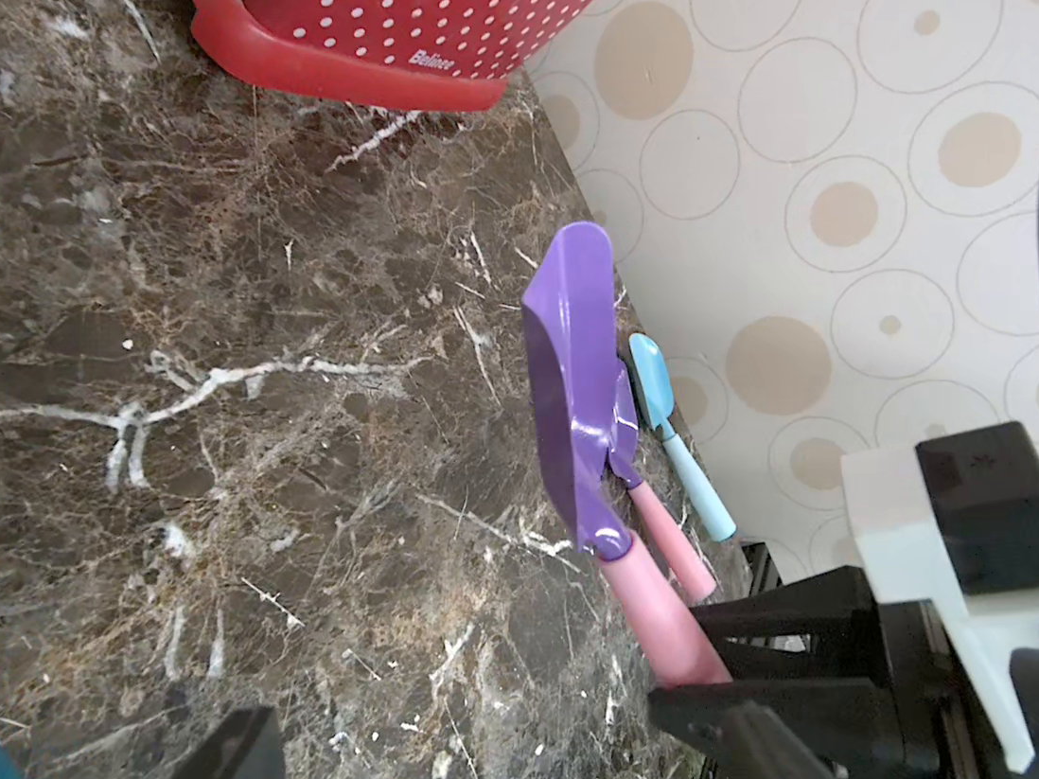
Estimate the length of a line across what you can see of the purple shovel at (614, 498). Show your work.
Physical size ≈ 15.6 cm
Endpoints: (547, 251), (665, 686)
Size in pixels = √((665 - 547)² + (686 - 251)²) = 451 px
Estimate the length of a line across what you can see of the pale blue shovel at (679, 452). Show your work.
Physical size ≈ 20.1 cm
Endpoints: (630, 336), (718, 541)
Size in pixels = √((718 - 630)² + (541 - 336)²) = 223 px
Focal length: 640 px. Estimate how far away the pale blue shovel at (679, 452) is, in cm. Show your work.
Depth = focal length × physical size / size in pixels = 640 × 20.1 / 223 = 57.7 cm
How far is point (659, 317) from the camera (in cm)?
74.4
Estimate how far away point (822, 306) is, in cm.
65.8
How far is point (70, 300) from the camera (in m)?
0.247
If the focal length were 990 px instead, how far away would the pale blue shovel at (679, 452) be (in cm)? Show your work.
Depth = focal length × physical size / size in pixels = 990 × 20.1 / 223 = 89.2 cm
